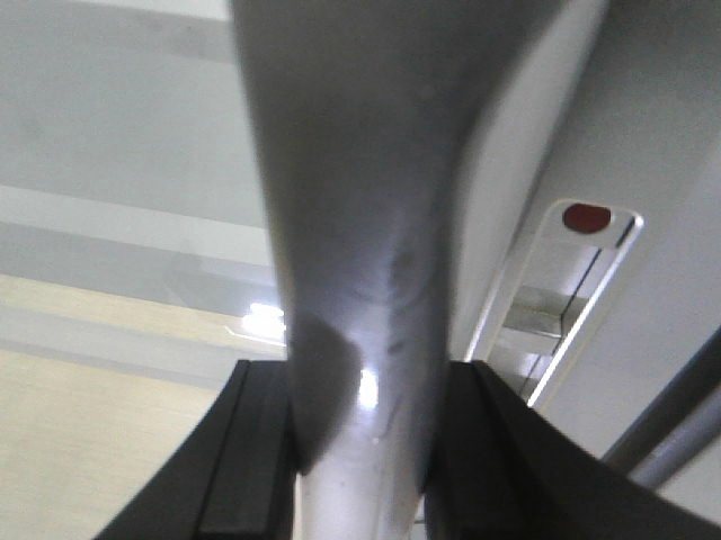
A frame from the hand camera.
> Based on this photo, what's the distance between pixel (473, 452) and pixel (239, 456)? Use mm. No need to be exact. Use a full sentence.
distance from pixel (473, 452) to pixel (239, 456) is roughly 33 mm
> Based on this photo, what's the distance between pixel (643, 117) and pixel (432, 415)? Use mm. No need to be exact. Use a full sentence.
distance from pixel (643, 117) to pixel (432, 415) is roughly 83 mm
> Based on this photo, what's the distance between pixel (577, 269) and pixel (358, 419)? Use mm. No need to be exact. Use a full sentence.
distance from pixel (577, 269) to pixel (358, 419) is roughly 99 mm
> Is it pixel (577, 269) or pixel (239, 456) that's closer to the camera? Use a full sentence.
Between pixel (577, 269) and pixel (239, 456), the lens is nearest to pixel (239, 456).
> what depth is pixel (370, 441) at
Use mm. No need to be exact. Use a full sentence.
Measured from the camera, pixel (370, 441) is 82 mm away.
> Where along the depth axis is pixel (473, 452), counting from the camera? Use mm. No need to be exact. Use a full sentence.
From where the picture was taken, pixel (473, 452) is about 81 mm away.
